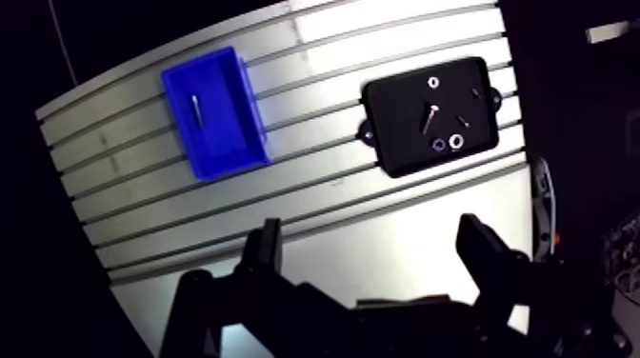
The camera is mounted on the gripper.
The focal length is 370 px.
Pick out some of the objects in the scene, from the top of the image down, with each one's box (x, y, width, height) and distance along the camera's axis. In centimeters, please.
- blue plastic bin: [162, 47, 108, 134]; 51.3 cm
- metal nut: [449, 133, 15, 17]; 54.2 cm
- metal nut: [431, 138, 16, 14]; 53.9 cm

